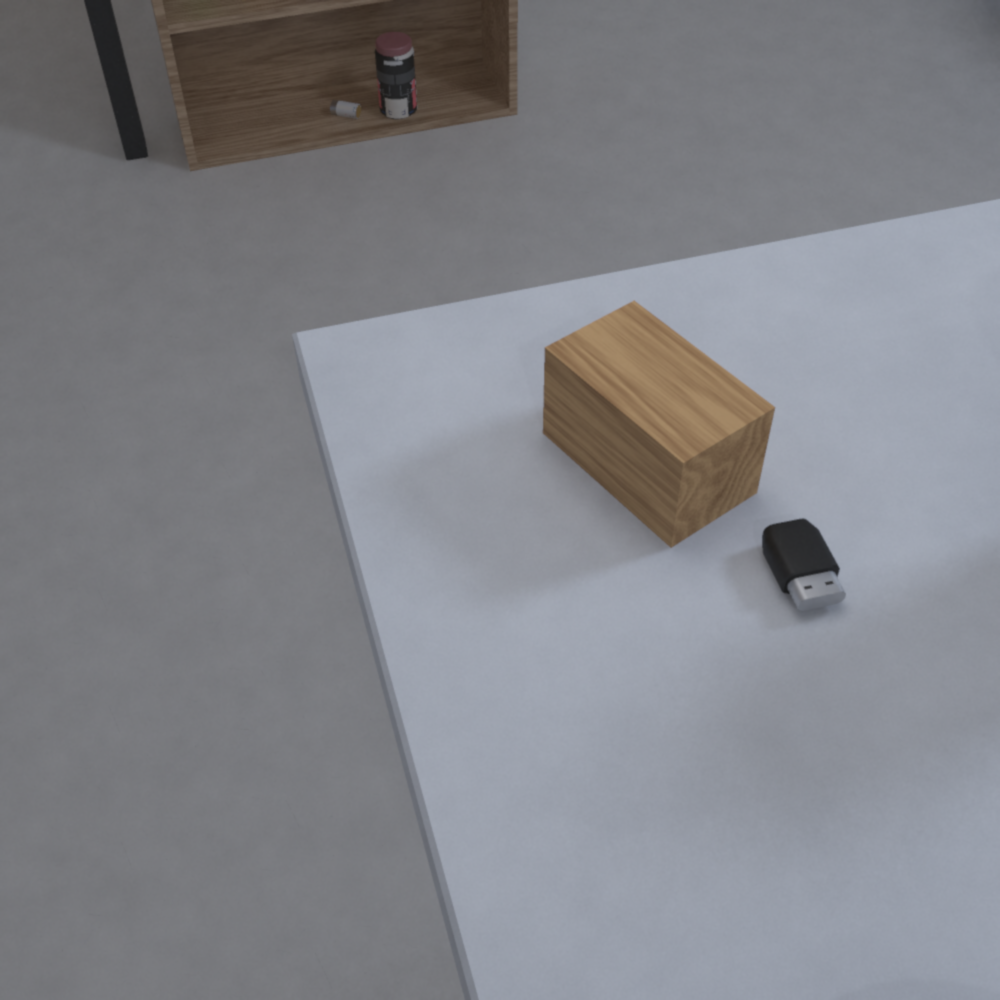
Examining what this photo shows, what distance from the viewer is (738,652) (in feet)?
1.420

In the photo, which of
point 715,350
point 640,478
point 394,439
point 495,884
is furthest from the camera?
point 715,350

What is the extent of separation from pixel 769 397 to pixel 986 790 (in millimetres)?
185

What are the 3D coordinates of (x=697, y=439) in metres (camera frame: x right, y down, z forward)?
(0.069, -0.021, 0.437)

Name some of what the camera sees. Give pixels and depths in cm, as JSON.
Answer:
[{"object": "block", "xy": [655, 421], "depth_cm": 44.4}]

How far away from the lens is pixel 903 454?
495 mm

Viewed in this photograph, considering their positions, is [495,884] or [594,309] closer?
[495,884]

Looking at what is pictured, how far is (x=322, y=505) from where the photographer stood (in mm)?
1669

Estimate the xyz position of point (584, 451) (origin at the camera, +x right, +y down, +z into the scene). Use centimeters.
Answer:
(3.2, -1.9, 48.3)

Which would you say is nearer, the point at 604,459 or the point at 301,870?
the point at 604,459

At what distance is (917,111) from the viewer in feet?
7.537

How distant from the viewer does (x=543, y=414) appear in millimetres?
496

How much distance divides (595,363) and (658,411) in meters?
0.033

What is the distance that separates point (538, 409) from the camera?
0.514 metres

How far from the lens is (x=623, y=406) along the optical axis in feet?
1.473

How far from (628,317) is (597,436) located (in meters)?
0.049

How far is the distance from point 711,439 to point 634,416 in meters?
0.028

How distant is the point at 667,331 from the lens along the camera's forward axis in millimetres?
476
